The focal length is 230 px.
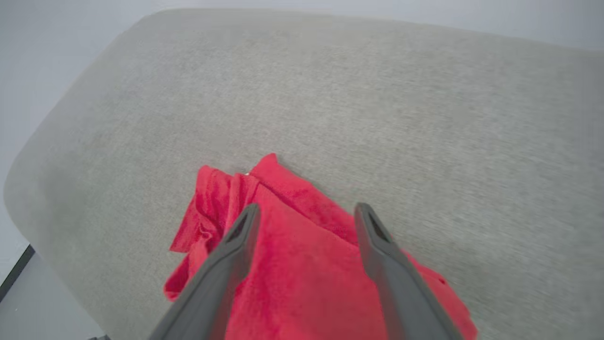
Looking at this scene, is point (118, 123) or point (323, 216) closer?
point (323, 216)

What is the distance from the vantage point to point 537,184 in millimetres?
175

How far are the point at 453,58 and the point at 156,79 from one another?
39.8 centimetres

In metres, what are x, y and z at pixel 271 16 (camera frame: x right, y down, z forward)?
(-0.048, -0.243, 0.371)

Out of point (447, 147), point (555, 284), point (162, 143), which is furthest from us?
point (162, 143)

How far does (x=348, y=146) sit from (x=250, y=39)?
241 mm

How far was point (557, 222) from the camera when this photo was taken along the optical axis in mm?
162

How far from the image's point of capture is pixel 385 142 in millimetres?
216

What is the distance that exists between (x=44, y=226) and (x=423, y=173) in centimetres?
47.1

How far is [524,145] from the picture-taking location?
0.625 ft

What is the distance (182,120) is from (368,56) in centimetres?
23.9

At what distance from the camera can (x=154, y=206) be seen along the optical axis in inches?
9.86

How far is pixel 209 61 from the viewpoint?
0.34m

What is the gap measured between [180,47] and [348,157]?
0.35 m

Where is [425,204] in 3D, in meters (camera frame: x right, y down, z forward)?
(0.099, 0.029, 0.185)

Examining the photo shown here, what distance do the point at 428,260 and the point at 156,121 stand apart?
1.113 feet

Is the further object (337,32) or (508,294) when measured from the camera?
(337,32)

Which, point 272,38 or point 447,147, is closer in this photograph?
point 447,147

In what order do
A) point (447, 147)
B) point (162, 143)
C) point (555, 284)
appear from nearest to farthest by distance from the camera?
point (555, 284) < point (447, 147) < point (162, 143)

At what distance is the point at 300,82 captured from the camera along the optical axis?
275mm

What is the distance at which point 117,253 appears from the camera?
24.8cm

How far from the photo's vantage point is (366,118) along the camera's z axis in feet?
0.76

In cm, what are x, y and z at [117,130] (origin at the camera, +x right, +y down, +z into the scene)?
(-25.7, -5.3, 32.2)
